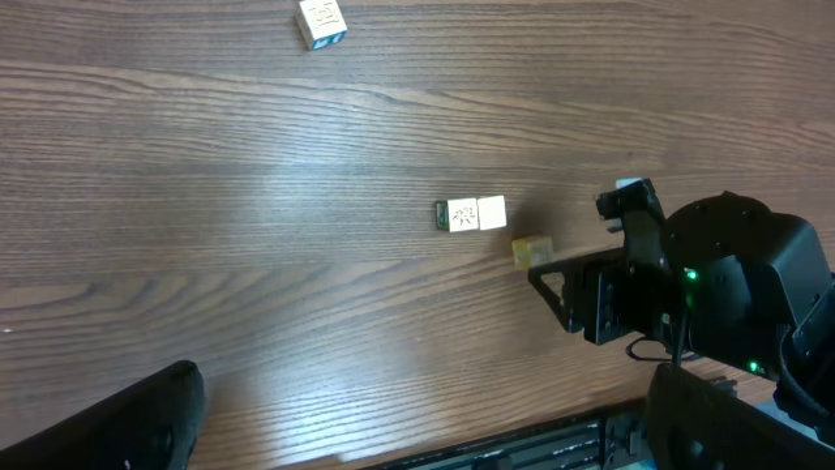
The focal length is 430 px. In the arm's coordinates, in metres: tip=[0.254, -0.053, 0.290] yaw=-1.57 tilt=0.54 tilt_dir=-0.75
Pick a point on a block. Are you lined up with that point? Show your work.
Block: at (320, 20)
Where the gripper would land: (289, 250)
Gap right in the image ≈ 0.022 m
Gap up in the image ≈ 0.187 m
Image right, in the arm's axes = (cos(yaw), sin(yaw)) = (cos(-1.57), sin(-1.57)) = (0.001, -1.000)
Image up, in the arm's axes = (-sin(yaw), cos(yaw)) = (1.000, 0.001)
Move = gap right × image right + gap up × image up = 0.022 × (0.001, -1.000) + 0.187 × (1.000, 0.001) = (0.187, -0.022) m
Target = tip + move = (0.254, -0.053) + (0.187, -0.022) = (0.441, -0.075) m
Length of the move = √(0.187² + (-0.022)²) = 0.188 m
Lined up (within 0.02 m)? 0.188 ≥ 0.02, so no
